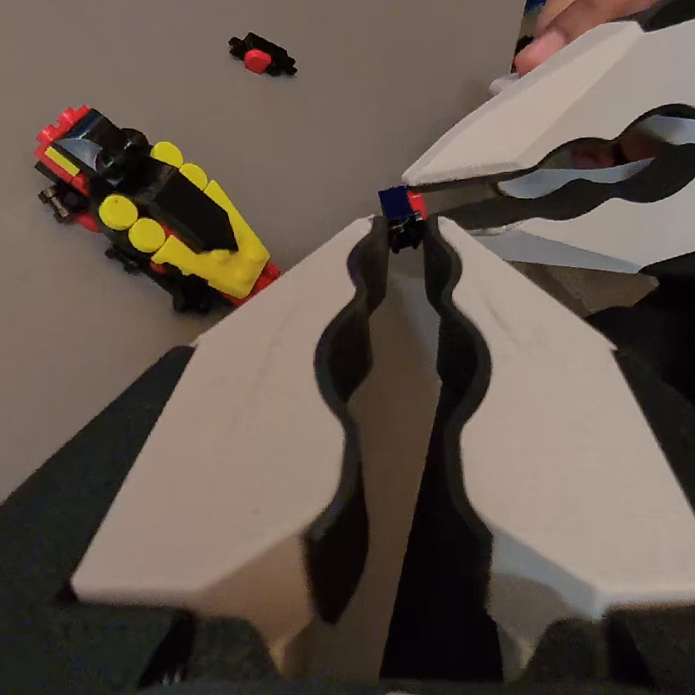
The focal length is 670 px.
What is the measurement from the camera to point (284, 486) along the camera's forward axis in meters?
0.08

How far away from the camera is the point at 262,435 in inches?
3.28

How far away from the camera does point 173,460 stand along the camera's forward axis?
0.08 metres

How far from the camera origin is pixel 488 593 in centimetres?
7.5

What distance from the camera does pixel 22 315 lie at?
15.6 centimetres

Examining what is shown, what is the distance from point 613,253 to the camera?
164mm

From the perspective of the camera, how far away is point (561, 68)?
0.14m

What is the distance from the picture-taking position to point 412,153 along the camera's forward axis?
0.941 feet

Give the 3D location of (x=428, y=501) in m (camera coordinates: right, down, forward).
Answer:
(0.028, 0.050, 0.225)

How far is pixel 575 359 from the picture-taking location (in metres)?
0.09
